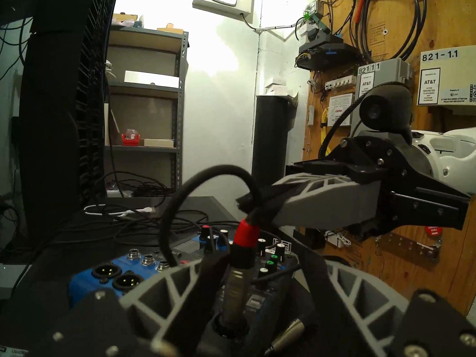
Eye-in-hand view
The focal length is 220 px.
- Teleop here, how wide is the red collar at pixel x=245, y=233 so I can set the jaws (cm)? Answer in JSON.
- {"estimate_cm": 1.2}
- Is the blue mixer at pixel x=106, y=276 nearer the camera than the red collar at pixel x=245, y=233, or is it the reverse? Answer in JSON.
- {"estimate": "red collar"}
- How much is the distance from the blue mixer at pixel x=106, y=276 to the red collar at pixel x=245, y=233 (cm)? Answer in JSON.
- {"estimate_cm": 12.4}
